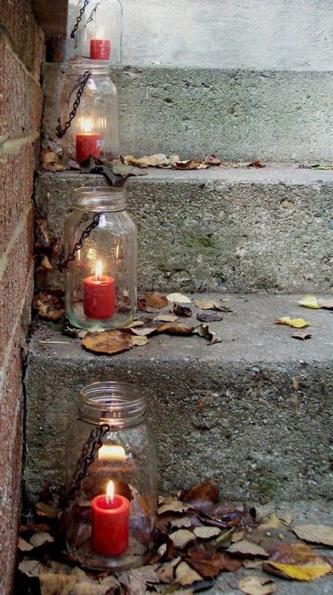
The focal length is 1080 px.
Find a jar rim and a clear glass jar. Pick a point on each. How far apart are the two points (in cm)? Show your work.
Jar rim: pixel (112, 404), depth ≈ 137.0 cm
Clear glass jar: pixel (116, 466), depth ≈ 140.9 cm
Gap across the image ≈ 8.5 cm
Depth gap = 140.9 - 137.0 = 3.9 cm
Total distance = √(gap across the image² + depth gap²) = √(8.5² + 3.9²) = 9.4 cm
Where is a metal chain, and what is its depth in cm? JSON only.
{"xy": [85, 462], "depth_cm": 137.7}
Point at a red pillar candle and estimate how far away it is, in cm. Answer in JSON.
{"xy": [109, 523], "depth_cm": 133.8}
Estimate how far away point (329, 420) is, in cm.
149.7
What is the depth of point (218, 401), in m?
1.490
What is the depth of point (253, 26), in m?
2.409
